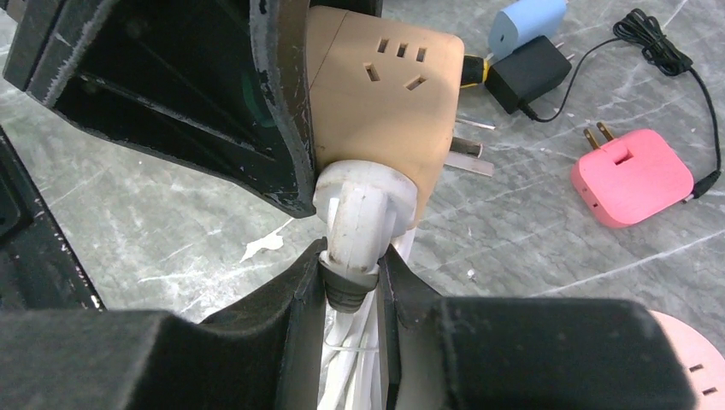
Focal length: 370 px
distance from camera to the point at (592, 182)	254 millimeters
distance camera to the point at (290, 137)	92 millimeters
the point at (264, 135) depth estimate	100 millimeters
the point at (317, 270) camera depth	120 millimeters
